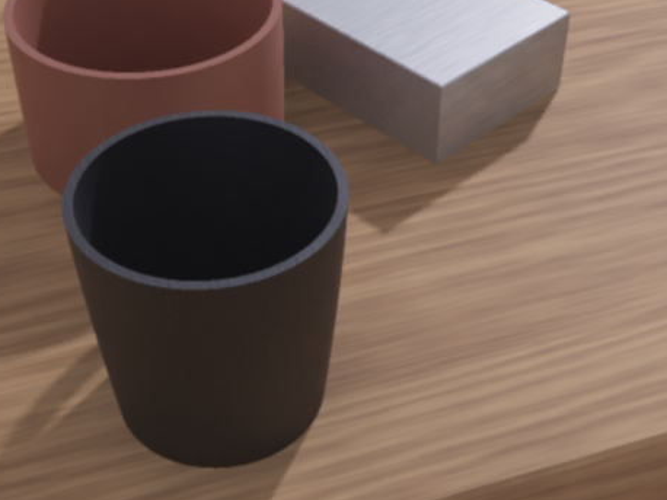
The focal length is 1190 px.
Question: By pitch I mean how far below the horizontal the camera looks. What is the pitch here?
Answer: 41°

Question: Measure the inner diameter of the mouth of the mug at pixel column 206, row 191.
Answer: 3.3 in

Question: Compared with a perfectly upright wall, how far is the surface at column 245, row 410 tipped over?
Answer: 6°

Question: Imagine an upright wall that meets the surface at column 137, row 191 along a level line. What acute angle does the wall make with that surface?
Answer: 4°

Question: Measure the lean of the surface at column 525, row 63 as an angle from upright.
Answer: 0°

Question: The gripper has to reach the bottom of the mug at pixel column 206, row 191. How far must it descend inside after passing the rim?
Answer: 3.3 in

